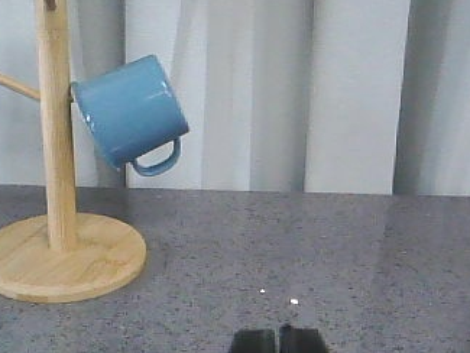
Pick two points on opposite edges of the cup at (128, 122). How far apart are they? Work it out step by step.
Actual size ≈ 6.5 cm
Endpoints: (95, 138), (176, 101)
Size in pixels = √((176 − 95)² + (138 − 101)²) = 89 px
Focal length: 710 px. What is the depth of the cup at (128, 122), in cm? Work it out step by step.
Distance = focal length × actual size ÷ size in pixels = 710 × 6.5 ÷ 89 = 51.9 cm
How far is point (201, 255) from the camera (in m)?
0.613
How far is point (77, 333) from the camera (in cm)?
50.0
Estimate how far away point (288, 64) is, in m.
0.705
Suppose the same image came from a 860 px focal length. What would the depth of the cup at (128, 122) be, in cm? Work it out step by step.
Distance = focal length × actual size ÷ size in pixels = 860 × 6.5 ÷ 89 = 62.8 cm
